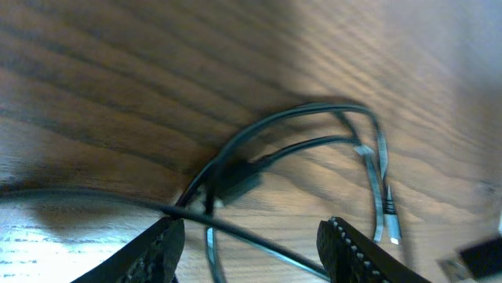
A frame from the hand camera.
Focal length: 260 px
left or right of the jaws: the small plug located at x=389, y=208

It's right for the small plug located at x=389, y=208.

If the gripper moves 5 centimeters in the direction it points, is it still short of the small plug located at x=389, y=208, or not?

yes

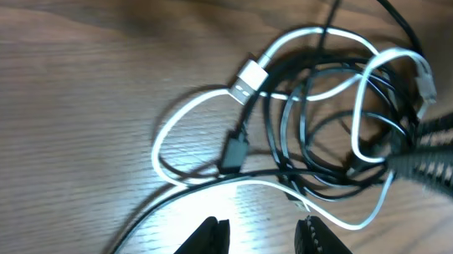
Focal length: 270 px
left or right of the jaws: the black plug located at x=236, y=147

It's left for the black plug located at x=236, y=147.

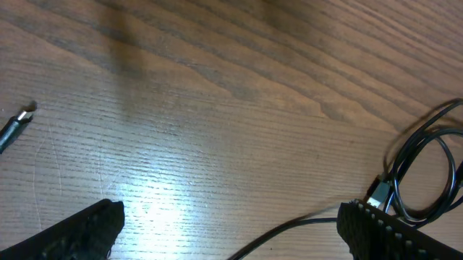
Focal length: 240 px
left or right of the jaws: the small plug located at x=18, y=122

It's left for the small plug located at x=18, y=122.

